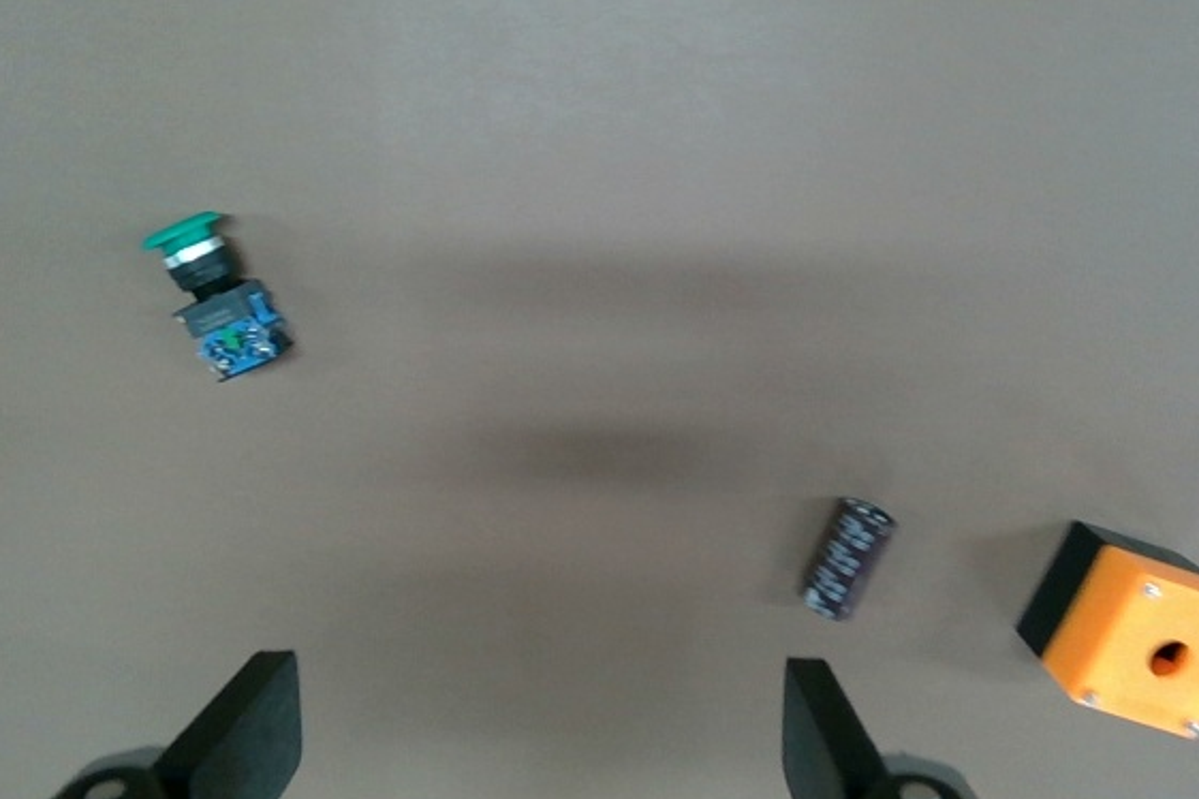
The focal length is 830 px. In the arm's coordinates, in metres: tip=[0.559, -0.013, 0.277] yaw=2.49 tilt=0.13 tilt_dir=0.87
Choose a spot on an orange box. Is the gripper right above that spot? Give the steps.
Orange box: pixel (1148, 659)
Going straight down, the gripper lands at: (581, 360)
Error right in the picture ≈ 0.287 m
Error up in the picture ≈ -0.145 m
Picture right, in the arm's axes = (cos(yaw), sin(yaw)) = (cos(2.49), sin(2.49)) = (-0.795, 0.606)
Picture up, in the arm's axes = (-sin(yaw), cos(yaw)) = (-0.606, -0.795)
Move = error right × picture right + error up × picture up = 0.287 × (-0.795, 0.606) + (-0.145) × (-0.606, -0.795) = (-0.140, 0.289) m
New position = tip + move = (0.559, -0.013) + (-0.140, 0.289) = (0.419, 0.276) m
Length of the move = √((-0.140)² + 0.289²) = 0.321 m
Lined up (within 0.02 m)? 0.321 ≥ 0.02, so no
